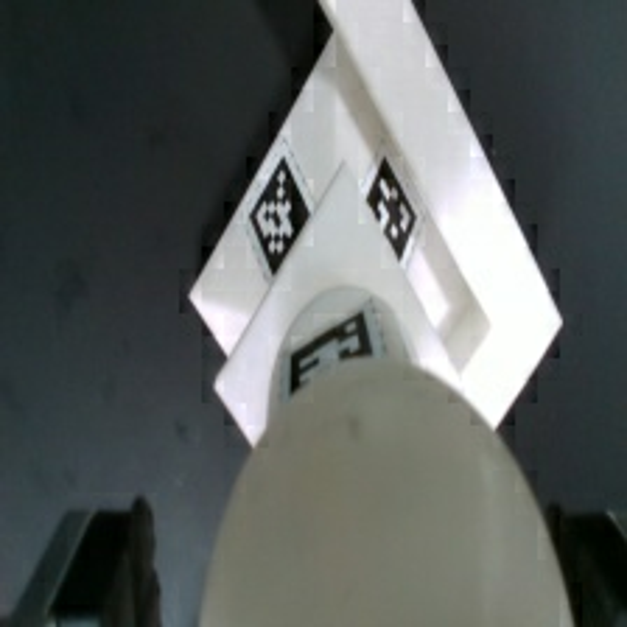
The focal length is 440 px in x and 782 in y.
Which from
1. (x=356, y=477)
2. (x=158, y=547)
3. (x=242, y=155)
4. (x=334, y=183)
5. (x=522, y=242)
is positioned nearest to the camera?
(x=356, y=477)

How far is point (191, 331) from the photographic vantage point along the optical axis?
201mm

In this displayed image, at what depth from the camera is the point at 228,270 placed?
0.184 m

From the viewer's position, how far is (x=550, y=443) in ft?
0.704

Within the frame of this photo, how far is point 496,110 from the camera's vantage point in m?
0.188

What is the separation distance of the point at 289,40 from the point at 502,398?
119mm

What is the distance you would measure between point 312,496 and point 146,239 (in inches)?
5.89

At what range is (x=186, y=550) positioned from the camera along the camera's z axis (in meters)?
0.220

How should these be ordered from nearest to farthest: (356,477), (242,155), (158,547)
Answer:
(356,477), (242,155), (158,547)

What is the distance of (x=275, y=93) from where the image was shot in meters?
0.185

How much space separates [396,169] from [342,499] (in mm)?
126

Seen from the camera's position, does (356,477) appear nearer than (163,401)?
Yes

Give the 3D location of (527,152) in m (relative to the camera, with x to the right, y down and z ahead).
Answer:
(0.090, -0.038, 0.192)

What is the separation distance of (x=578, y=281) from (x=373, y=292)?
0.399ft

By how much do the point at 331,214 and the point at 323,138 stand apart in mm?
46

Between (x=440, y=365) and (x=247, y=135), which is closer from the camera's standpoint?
(x=440, y=365)

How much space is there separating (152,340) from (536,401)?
0.180 m

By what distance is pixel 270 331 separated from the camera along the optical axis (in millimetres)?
137

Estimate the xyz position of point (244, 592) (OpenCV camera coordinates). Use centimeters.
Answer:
(-1.1, 2.3, 6.4)

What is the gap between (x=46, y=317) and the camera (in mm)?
198

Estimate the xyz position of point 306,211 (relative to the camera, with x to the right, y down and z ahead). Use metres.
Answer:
(-0.004, -0.021, 0.171)

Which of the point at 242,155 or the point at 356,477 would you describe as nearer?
the point at 356,477

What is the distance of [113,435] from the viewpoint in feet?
0.683
